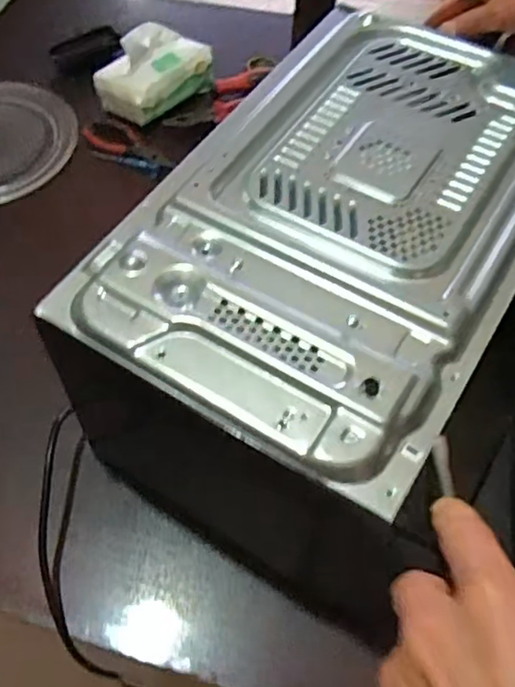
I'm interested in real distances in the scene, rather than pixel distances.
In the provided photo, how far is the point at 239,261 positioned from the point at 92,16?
2.654 feet

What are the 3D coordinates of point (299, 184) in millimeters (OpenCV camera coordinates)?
(28, -115, 456)

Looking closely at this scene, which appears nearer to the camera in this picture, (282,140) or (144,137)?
(282,140)

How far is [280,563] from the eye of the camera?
0.531 meters

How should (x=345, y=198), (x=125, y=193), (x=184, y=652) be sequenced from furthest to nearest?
(x=125, y=193) → (x=184, y=652) → (x=345, y=198)

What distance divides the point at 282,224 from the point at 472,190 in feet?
0.445

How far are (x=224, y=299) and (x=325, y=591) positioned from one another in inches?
10.80

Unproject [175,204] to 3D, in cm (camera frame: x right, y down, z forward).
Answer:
(-6.1, -9.9, 44.3)

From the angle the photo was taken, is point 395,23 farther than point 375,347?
Yes

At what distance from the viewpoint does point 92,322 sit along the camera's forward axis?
1.277 ft

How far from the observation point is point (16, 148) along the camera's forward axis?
0.809 metres

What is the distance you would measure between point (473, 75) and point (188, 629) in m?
0.519

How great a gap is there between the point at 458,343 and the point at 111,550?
0.354m

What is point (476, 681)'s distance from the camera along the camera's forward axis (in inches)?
8.32

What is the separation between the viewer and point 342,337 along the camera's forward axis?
389mm

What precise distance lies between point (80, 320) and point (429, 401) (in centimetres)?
22.1

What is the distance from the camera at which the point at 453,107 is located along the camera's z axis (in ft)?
1.663

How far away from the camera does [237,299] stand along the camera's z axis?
399 mm

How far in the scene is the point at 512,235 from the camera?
17.49 inches

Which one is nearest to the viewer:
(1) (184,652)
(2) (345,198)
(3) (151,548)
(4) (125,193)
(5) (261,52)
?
(2) (345,198)

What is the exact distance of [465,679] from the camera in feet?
0.699

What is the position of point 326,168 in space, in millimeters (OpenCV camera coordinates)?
(48, -128, 465)

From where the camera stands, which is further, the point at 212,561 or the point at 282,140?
the point at 212,561
